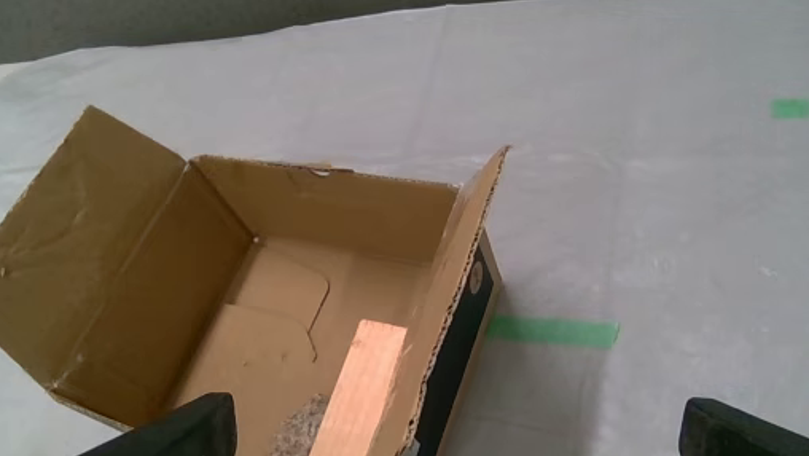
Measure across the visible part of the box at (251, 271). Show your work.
Actual size ≈ 30.8 cm
Endpoints: (24, 192), (477, 350)
Size in the image = √((477 - 24)² + (350 - 192)²) = 480 px
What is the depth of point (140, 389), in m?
0.467
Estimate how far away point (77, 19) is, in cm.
92.9
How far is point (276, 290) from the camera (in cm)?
51.3
